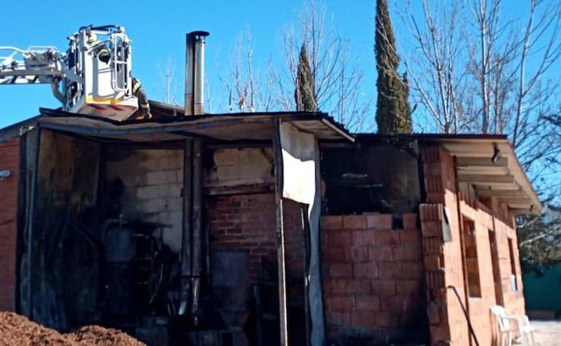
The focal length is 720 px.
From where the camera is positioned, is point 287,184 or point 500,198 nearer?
point 287,184

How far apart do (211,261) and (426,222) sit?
3.30 meters

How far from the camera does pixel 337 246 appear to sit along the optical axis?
34.6ft

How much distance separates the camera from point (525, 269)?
27.5 meters

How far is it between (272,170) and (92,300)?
3.62 meters

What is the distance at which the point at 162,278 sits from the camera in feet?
37.3

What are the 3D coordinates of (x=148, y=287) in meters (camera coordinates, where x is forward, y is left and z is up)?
(11.43, 2.10, -1.82)

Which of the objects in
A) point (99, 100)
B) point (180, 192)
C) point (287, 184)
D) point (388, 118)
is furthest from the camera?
point (388, 118)

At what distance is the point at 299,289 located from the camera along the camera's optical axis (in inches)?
415

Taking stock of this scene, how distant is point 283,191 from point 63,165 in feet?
13.4

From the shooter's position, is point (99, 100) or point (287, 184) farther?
point (99, 100)

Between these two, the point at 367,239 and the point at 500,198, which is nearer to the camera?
the point at 367,239

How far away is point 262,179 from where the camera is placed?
440 inches

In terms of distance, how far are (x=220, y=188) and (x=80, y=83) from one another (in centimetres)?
769

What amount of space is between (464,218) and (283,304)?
4.80 meters

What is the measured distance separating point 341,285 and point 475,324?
8.72 feet

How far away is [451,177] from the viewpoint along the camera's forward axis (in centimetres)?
1179

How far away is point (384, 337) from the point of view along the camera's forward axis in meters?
10.2

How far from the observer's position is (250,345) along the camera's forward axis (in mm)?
10558

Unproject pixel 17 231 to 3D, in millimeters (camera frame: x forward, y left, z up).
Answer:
(10872, 4051, -908)

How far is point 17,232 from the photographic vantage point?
1087 cm

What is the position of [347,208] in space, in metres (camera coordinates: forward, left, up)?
(11.07, -0.99, -0.52)

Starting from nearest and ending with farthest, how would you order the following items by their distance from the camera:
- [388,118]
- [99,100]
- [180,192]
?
[180,192]
[99,100]
[388,118]
